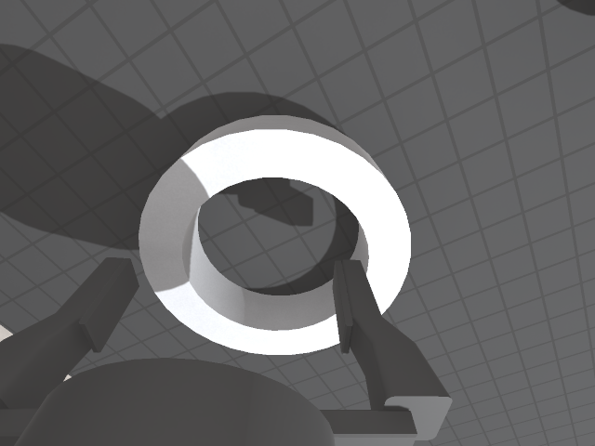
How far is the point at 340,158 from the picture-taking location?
0.369 feet

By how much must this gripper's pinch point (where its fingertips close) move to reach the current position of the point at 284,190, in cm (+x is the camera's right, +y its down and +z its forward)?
(1.8, -3.3, 2.0)

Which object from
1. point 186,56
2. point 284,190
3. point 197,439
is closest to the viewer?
point 197,439

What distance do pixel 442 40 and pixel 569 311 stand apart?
16.3cm

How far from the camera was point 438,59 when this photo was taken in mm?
120

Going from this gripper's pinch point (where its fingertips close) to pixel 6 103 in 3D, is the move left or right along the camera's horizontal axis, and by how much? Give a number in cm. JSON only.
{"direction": "left", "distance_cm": 8.9}

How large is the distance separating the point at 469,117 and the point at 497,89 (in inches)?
0.52

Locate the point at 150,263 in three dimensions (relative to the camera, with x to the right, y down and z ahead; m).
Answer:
(-0.060, 0.017, 0.134)

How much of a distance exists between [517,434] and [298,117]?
27.5 centimetres

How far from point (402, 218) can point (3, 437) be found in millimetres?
126

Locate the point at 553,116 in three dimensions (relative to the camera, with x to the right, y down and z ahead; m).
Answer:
(0.101, -0.042, 0.130)

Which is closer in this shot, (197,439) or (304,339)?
(197,439)

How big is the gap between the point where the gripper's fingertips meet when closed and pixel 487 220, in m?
0.12

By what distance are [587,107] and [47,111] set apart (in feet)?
0.69

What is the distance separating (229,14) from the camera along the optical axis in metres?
0.11

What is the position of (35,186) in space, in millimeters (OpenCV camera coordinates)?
(-114, -16, 143)

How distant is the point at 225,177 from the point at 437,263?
113mm

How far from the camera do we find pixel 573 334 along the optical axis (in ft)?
0.62

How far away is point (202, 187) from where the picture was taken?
0.12 metres

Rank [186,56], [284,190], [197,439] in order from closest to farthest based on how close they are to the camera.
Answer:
[197,439] → [186,56] → [284,190]

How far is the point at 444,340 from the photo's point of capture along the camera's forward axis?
0.19 metres

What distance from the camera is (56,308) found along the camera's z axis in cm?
17.7

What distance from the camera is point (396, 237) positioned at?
12.8 centimetres

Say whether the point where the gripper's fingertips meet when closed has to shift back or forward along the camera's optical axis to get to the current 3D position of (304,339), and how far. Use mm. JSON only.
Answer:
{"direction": "forward", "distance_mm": 31}

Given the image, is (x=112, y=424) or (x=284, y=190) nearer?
(x=112, y=424)

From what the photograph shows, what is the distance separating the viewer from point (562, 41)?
0.384 ft

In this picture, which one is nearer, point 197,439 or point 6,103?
point 197,439
